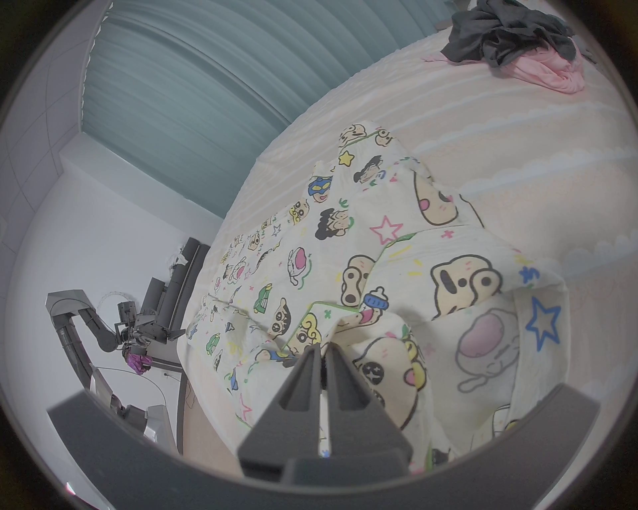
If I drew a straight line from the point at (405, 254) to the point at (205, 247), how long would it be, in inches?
93.5in
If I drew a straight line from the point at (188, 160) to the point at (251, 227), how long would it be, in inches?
71.6in
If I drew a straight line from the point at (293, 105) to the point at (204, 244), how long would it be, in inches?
73.1in
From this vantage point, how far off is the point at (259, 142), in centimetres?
133.6cm
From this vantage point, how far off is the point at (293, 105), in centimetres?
103.1cm
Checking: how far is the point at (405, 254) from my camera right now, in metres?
0.110m
